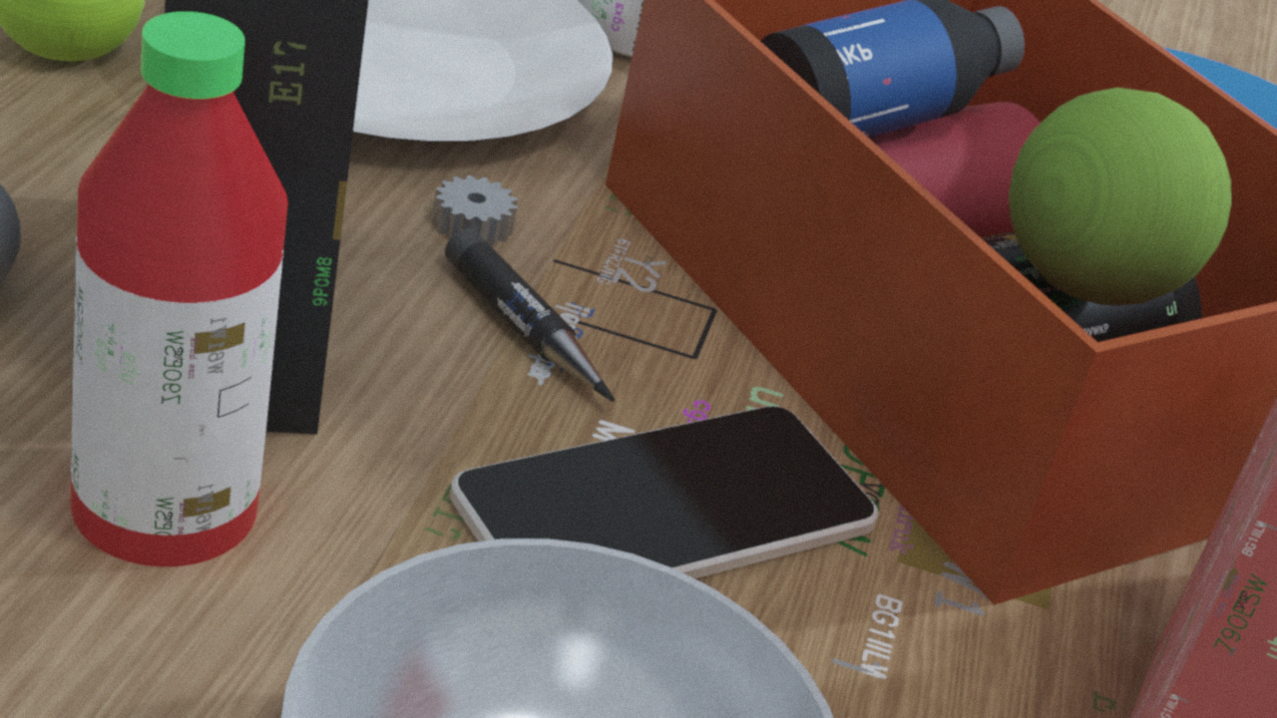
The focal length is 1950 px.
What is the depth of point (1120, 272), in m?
0.724
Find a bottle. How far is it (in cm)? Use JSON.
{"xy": [901, 60], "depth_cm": 83.4}
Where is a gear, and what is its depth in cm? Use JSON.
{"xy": [475, 208], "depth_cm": 86.4}
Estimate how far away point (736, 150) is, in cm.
82.9
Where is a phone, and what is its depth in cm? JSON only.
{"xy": [677, 494], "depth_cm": 74.0}
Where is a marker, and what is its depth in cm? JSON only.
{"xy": [522, 307], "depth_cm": 80.7}
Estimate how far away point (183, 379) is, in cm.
62.4
